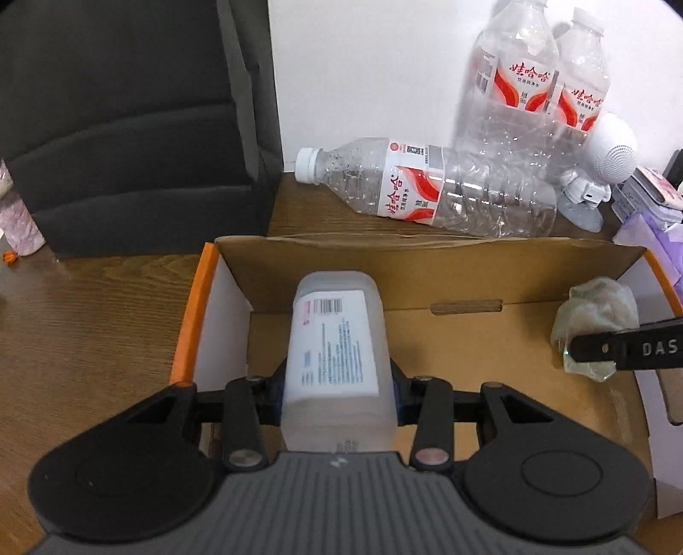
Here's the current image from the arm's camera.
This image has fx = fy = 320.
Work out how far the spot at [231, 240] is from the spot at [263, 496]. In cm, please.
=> 13.1 centimeters
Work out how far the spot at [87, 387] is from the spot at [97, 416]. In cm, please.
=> 2.6 centimeters
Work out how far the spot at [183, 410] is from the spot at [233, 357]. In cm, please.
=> 8.9 centimeters
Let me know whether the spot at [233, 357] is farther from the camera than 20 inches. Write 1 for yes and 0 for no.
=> 0
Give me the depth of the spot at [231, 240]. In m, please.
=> 0.155 meters
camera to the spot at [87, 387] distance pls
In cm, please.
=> 17.1 centimeters
